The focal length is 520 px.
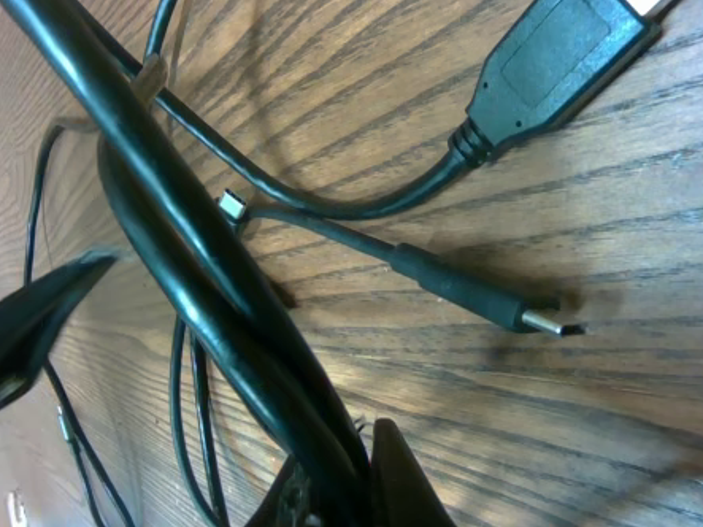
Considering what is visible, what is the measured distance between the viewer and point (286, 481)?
69mm

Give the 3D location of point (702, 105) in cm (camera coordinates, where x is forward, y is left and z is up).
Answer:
(7.1, -5.0, 2.3)

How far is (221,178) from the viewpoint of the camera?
17.2 cm

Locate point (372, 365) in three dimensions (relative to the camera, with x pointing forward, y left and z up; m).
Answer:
(0.135, -0.006, -0.027)

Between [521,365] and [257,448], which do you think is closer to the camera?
[521,365]

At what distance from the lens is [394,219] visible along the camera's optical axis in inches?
4.70

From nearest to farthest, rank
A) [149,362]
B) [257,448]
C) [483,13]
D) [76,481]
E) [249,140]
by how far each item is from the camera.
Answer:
[483,13]
[249,140]
[257,448]
[149,362]
[76,481]

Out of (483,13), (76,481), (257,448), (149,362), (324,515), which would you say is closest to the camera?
(324,515)

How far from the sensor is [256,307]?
0.230ft

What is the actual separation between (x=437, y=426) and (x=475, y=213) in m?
0.05

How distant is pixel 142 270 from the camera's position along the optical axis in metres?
0.24

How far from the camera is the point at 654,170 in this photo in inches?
3.03

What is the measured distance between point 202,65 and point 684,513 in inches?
6.72

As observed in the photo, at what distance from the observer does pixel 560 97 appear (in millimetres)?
80

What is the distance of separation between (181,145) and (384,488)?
156mm

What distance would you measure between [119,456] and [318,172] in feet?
0.95

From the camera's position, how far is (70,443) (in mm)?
447

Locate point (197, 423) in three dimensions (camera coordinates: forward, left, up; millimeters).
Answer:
(230, 68, -70)

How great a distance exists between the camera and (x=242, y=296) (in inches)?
2.74

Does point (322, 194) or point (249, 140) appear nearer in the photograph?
point (322, 194)

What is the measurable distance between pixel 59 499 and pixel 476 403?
593 millimetres
